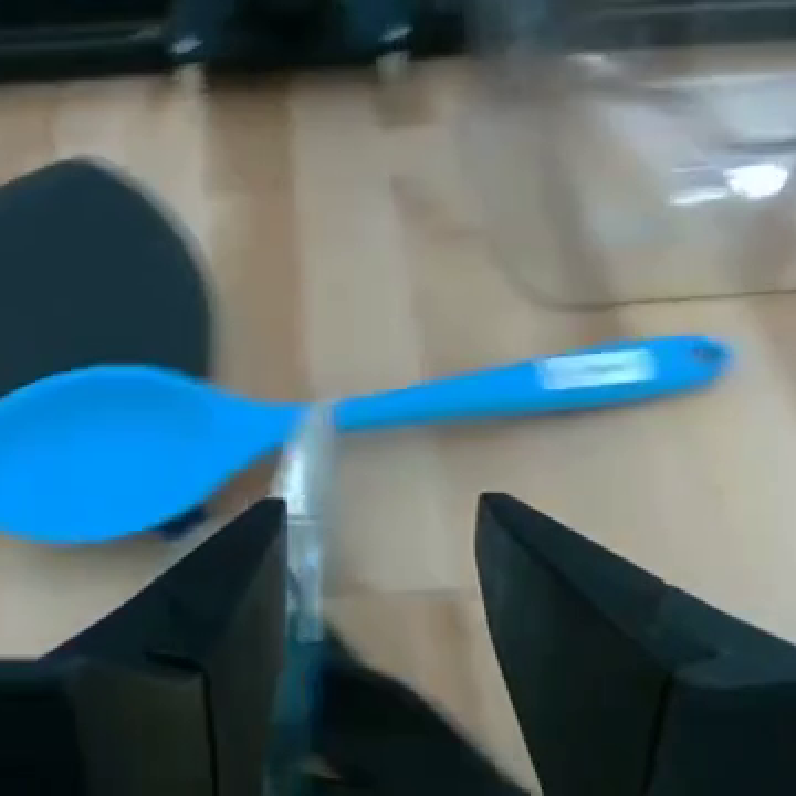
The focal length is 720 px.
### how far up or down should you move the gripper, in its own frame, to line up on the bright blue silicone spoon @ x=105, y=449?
Down 38 mm

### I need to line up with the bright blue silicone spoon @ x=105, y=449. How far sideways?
Left 82 mm

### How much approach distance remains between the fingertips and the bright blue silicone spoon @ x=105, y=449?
118 mm

